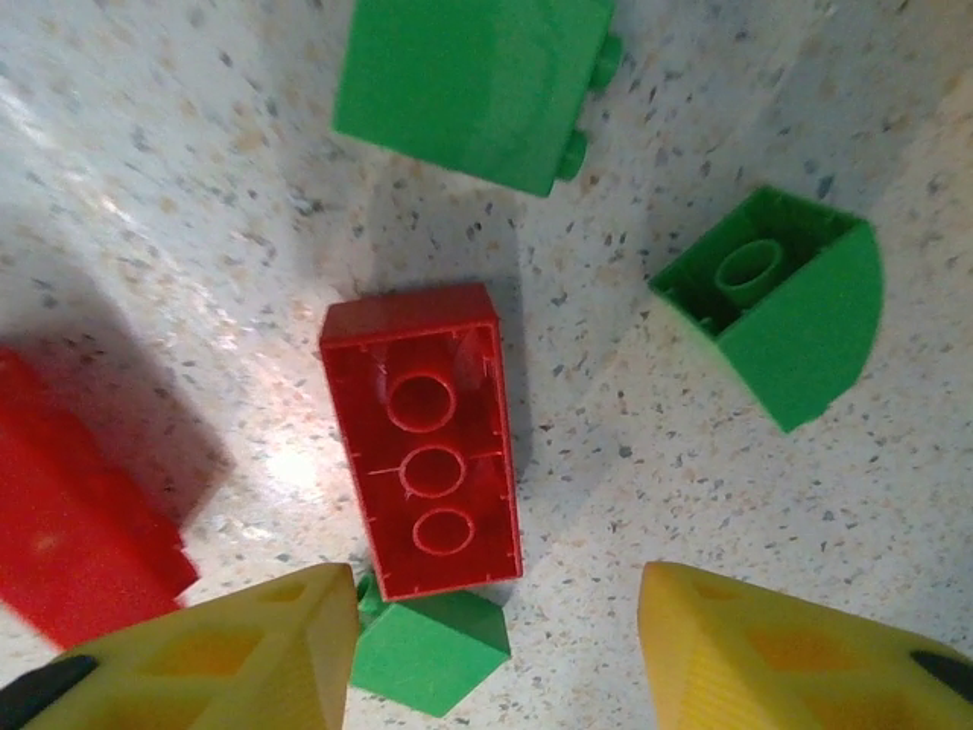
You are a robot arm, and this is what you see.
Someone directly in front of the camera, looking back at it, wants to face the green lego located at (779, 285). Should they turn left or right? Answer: left
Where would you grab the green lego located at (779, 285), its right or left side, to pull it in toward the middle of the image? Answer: left
